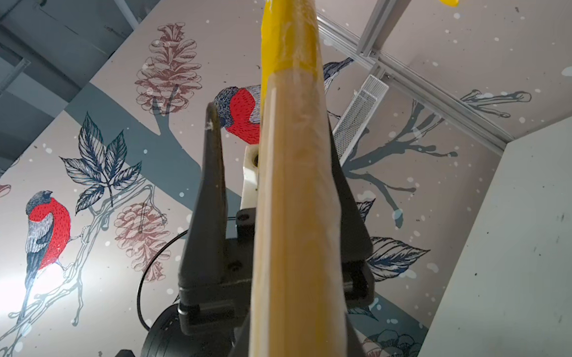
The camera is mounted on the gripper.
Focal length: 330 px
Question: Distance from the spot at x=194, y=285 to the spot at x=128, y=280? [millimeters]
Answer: Best guess: 671 mm.

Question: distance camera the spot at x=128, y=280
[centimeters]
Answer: I'd estimate 75.1 cm.

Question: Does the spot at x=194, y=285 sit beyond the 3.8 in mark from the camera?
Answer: Yes

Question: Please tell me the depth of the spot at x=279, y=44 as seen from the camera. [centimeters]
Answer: It's about 10.8 cm away.

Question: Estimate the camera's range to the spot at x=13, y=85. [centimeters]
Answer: Maybe 225.5 cm.

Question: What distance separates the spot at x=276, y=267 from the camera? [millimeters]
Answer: 77 mm or so.

